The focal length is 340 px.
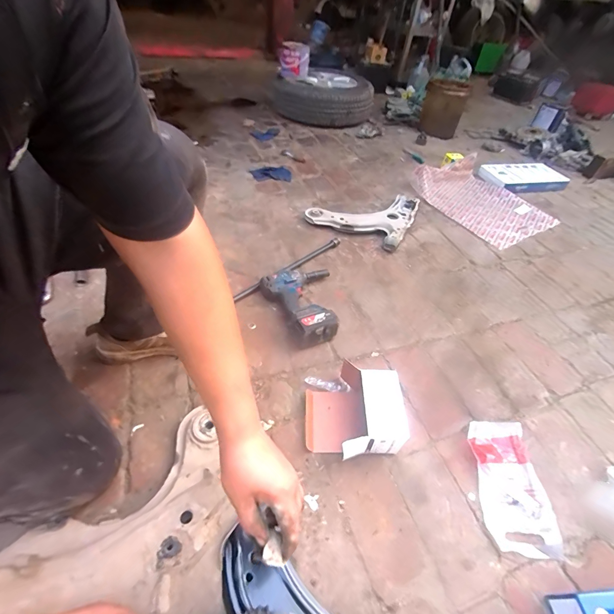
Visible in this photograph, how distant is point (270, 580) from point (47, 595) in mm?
297

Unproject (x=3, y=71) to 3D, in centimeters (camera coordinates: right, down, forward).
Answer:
(-18.2, -14.1, 20.1)

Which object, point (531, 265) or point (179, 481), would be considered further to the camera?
point (531, 265)

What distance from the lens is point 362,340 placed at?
2.879ft

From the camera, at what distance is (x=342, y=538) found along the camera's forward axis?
58.7 centimetres

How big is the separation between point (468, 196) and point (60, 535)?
65.79 inches

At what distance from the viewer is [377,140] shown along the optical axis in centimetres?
184.5

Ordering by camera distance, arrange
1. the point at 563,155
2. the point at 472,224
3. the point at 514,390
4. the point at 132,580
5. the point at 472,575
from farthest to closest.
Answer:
the point at 563,155 → the point at 472,224 → the point at 514,390 → the point at 472,575 → the point at 132,580

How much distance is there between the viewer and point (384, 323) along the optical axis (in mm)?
942

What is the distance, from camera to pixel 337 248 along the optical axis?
1.17m

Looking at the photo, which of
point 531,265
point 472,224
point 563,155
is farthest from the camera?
point 563,155

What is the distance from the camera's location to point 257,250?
3.603 ft

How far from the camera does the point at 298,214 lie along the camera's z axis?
1.29m

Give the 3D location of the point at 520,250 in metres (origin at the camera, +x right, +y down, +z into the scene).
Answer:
(0.771, -0.202, 1.212)

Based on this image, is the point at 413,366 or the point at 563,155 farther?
the point at 563,155

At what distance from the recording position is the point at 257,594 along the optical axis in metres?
0.48

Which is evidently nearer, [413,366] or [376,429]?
[376,429]

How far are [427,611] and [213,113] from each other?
203.3 centimetres

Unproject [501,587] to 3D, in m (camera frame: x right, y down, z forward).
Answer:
(0.319, 0.462, 0.553)

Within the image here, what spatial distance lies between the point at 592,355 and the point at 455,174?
97.6 cm

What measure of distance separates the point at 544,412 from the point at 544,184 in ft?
3.96

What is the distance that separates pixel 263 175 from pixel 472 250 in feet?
2.95

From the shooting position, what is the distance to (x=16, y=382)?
432 millimetres
